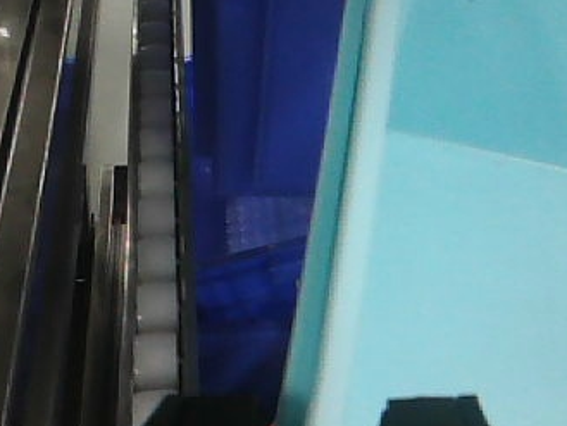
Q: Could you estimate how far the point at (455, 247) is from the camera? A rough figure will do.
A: 24 centimetres
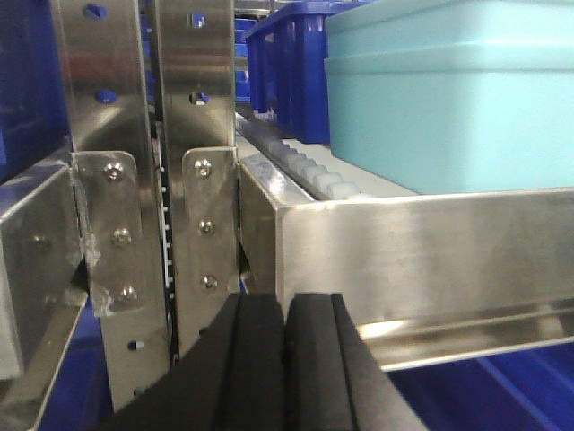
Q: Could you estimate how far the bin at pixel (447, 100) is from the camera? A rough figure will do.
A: 28 centimetres
